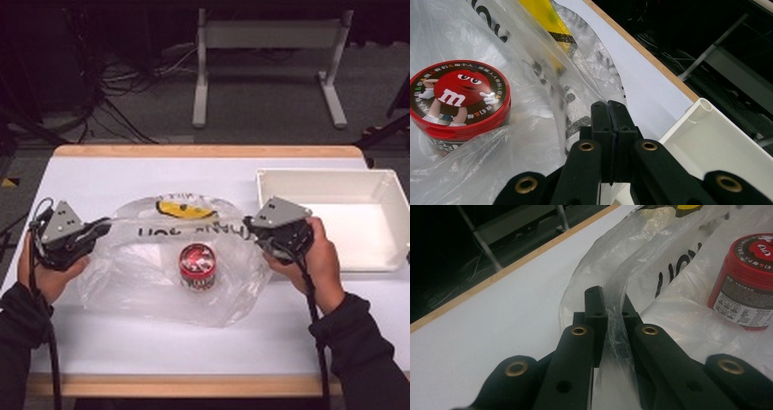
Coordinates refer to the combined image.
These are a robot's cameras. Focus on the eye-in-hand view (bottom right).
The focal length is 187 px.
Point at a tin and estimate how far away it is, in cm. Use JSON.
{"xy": [748, 285], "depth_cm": 15.7}
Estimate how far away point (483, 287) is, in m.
0.346
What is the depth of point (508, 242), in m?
1.966
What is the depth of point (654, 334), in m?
0.074
